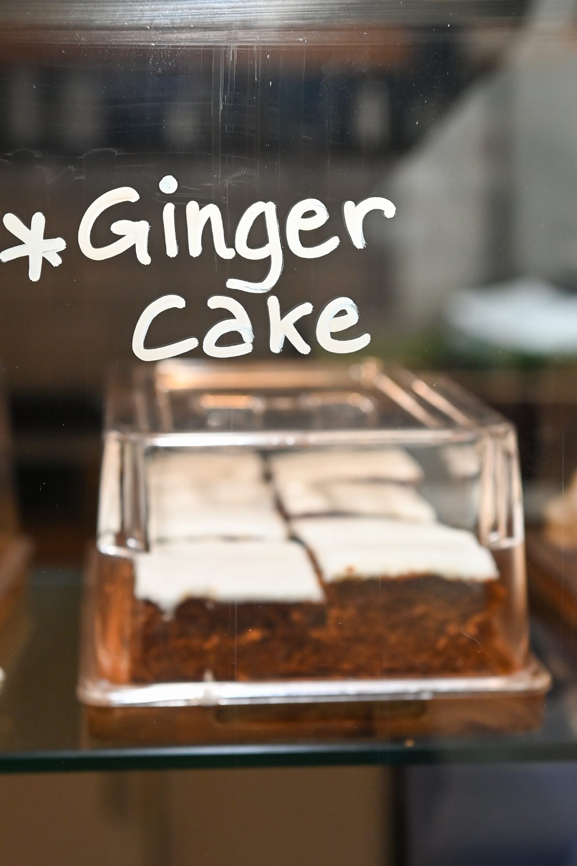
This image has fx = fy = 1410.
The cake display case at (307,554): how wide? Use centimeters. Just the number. 18.2
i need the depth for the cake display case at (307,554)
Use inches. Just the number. 23.9
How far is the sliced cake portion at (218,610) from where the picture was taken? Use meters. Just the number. 0.589
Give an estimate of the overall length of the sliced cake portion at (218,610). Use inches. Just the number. 3.5
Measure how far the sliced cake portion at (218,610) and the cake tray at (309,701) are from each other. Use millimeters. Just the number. 53
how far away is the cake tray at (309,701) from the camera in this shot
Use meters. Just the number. 0.584
